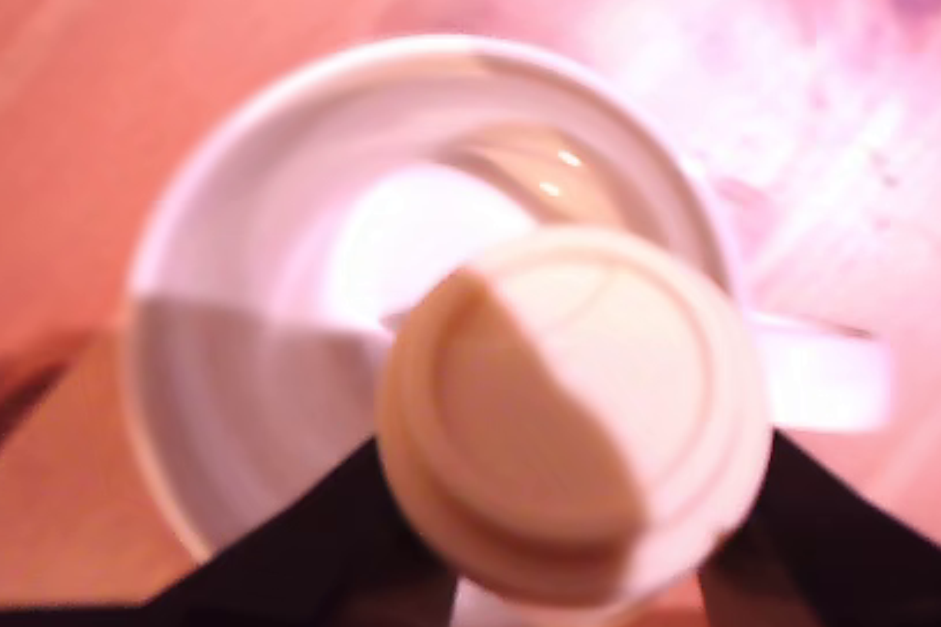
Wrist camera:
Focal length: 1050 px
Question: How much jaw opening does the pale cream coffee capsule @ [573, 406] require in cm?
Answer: 3.2 cm

